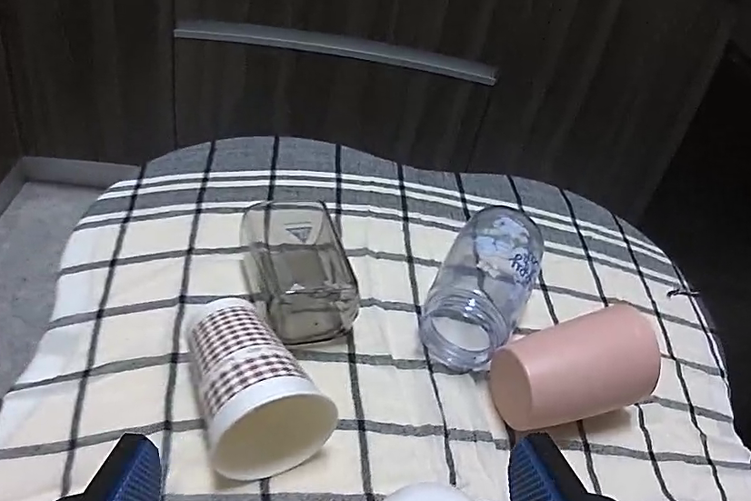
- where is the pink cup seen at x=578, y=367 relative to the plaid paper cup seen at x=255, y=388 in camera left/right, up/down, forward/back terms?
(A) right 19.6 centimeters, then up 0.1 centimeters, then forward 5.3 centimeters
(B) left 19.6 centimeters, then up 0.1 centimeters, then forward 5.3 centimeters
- (A) right 19.6 centimeters, then up 0.1 centimeters, then forward 5.3 centimeters
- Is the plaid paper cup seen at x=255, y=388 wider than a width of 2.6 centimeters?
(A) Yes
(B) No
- (A) Yes
